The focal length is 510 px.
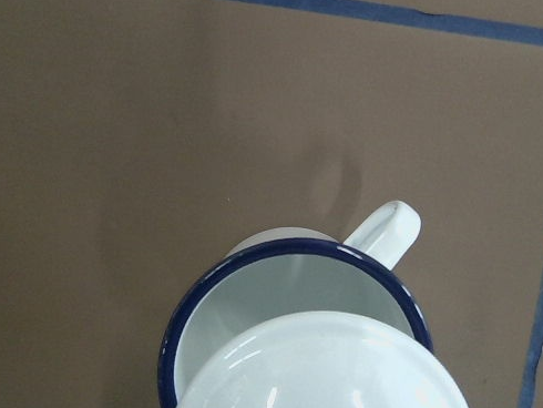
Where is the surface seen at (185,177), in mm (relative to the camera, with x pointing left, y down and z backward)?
(49, -15, -296)

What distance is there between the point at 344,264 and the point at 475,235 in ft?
0.43

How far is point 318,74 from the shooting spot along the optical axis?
29.1 centimetres

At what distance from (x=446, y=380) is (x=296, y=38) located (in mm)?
205

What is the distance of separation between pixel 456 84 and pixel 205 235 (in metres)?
0.17

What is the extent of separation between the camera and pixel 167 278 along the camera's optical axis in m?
0.30

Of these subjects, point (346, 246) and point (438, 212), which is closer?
point (346, 246)

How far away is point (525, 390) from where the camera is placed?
1.002 ft

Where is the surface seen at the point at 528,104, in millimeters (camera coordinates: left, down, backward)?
(-147, -57, -292)

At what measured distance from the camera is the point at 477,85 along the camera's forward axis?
0.956 feet

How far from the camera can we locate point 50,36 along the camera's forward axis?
291mm

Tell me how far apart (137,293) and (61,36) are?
0.489 feet

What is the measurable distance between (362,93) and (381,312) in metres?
0.13

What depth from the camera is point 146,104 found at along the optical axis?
0.961 feet

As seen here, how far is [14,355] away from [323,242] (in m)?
0.21

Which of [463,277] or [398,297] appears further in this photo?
[463,277]

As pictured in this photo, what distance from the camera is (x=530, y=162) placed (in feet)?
0.97

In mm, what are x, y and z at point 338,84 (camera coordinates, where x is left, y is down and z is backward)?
(-38, -67, -292)

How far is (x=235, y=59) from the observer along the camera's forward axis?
0.955 ft

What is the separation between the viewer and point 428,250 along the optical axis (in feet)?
0.98

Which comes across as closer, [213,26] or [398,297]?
[398,297]
